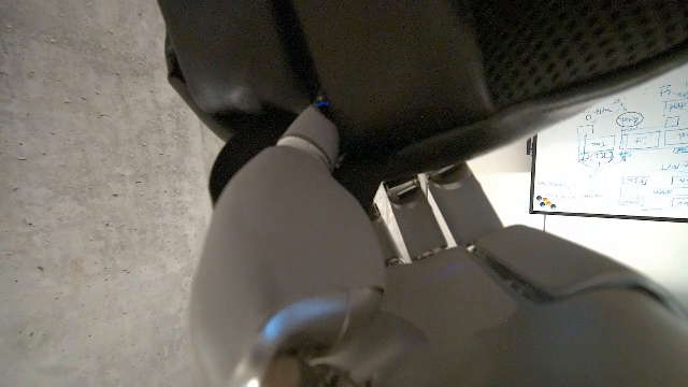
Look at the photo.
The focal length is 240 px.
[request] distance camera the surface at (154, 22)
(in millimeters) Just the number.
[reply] 660
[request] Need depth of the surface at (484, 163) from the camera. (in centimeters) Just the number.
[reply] 200.7
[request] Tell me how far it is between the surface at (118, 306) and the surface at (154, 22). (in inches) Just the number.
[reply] 28.2
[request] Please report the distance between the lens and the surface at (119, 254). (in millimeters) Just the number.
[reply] 625
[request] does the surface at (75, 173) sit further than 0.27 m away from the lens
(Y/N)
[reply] Y.
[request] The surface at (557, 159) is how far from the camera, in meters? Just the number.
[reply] 1.492
